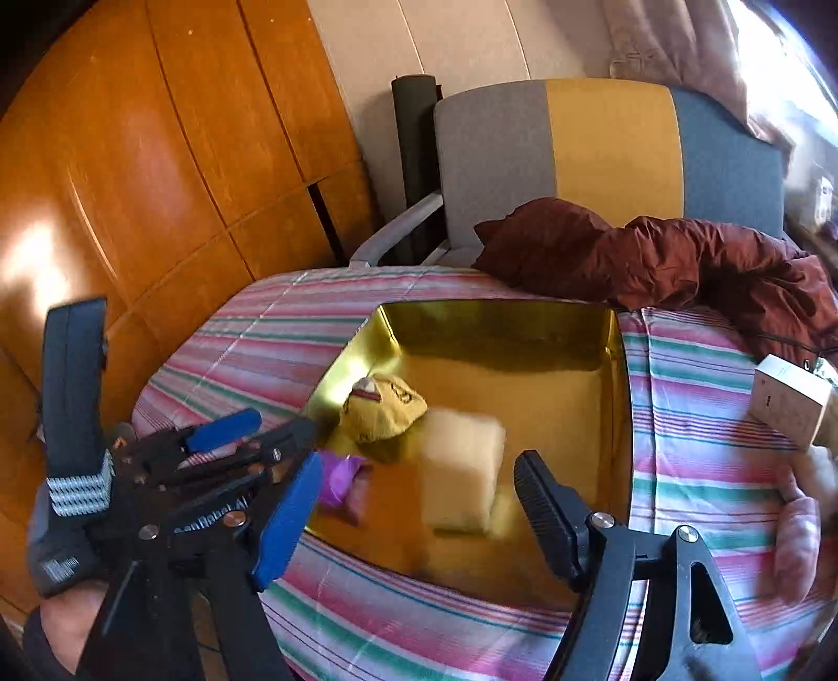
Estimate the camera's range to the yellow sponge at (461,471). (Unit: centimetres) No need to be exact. 20
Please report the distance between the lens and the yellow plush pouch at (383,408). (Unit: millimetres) 285
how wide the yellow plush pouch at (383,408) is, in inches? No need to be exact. 3
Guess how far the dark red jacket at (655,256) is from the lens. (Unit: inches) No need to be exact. 11
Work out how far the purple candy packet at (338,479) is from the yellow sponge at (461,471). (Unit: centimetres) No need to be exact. 12
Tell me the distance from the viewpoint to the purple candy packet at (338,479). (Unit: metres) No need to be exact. 0.26
